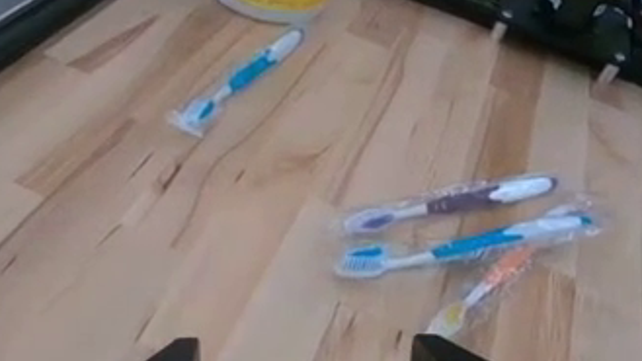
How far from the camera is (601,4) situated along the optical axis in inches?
24.21

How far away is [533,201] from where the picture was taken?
45.8cm

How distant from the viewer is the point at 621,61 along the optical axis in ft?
1.997

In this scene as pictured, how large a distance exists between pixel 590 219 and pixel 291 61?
24.8cm

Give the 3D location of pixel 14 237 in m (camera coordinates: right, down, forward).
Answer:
(-0.165, 0.030, 0.322)

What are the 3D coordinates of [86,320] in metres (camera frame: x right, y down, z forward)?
(-0.116, 0.069, 0.298)

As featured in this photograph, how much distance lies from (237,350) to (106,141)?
0.168 m

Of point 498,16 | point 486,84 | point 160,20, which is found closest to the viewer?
point 160,20

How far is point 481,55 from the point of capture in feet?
1.965

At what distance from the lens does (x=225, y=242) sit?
1.178 feet

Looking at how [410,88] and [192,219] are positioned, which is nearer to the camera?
[192,219]

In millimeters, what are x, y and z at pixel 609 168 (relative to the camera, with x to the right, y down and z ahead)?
(221, -7, 515)

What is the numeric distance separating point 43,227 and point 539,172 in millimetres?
351

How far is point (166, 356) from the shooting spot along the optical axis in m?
0.093

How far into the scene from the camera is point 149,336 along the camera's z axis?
0.987 feet

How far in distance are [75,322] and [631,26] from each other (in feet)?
1.872

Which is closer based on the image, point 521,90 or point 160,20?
point 160,20

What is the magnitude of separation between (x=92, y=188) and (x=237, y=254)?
95mm

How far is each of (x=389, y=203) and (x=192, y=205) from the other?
12.3 centimetres

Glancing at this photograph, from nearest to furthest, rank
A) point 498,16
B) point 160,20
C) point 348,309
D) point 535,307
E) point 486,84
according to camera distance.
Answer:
1. point 348,309
2. point 535,307
3. point 160,20
4. point 486,84
5. point 498,16

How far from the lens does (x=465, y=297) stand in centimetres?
37.1

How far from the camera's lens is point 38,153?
371 millimetres

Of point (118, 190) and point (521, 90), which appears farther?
point (521, 90)
